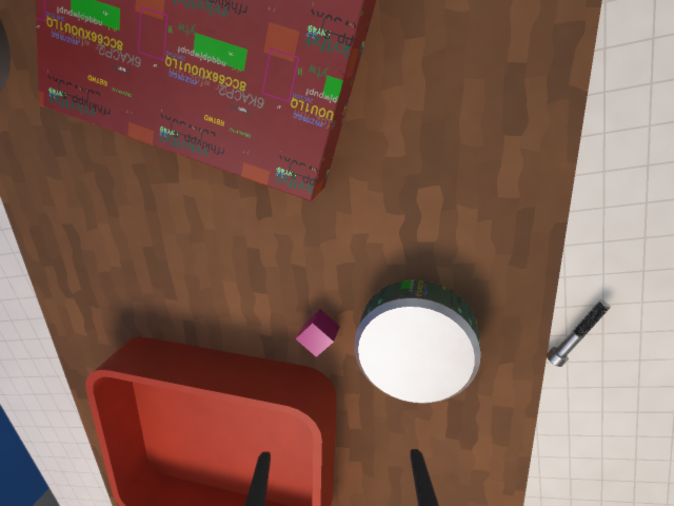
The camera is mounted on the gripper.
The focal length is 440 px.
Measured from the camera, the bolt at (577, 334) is 291 millimeters away.
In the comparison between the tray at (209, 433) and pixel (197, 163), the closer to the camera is pixel (197, 163).
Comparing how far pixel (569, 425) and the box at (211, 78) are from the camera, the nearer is the box at (211, 78).
